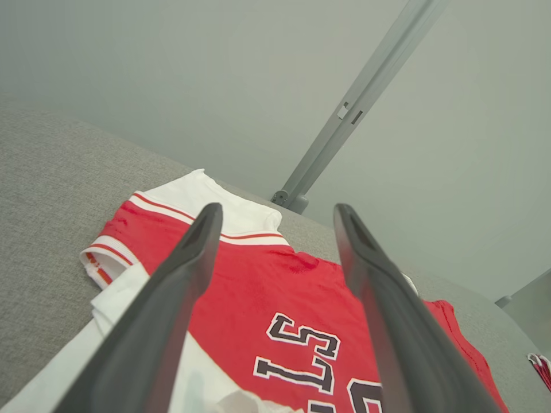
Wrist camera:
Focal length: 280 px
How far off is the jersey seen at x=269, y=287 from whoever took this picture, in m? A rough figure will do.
0.25
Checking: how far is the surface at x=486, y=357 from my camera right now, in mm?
366
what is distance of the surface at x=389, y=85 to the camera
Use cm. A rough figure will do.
61
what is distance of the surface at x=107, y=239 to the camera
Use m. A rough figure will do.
0.18
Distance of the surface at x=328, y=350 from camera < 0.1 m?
no
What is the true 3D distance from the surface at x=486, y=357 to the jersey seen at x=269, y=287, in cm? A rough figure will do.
33
